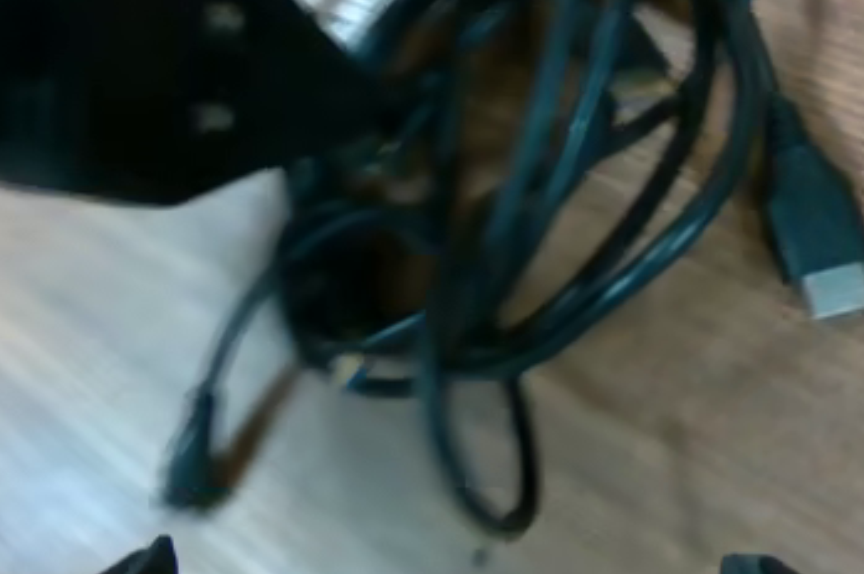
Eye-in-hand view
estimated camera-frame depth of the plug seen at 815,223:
184 mm
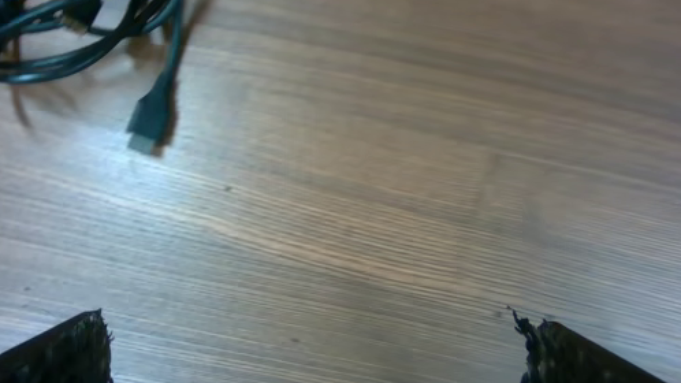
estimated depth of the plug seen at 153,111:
269 mm
